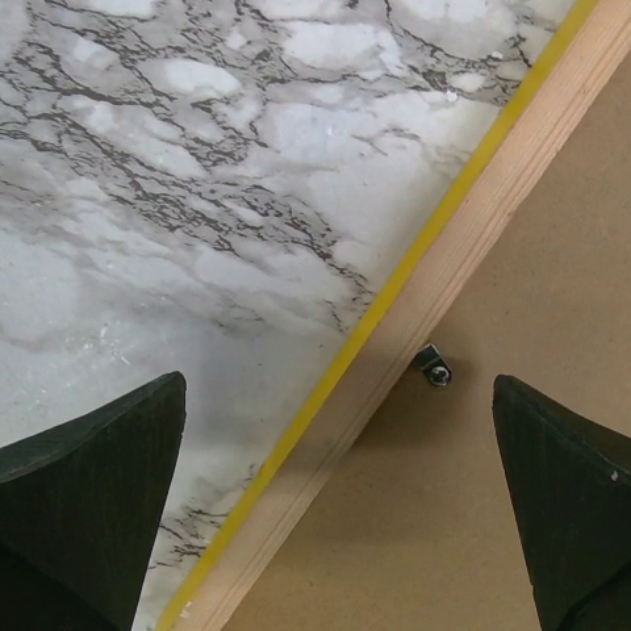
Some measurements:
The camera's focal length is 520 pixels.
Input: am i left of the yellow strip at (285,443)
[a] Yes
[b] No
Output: [b]
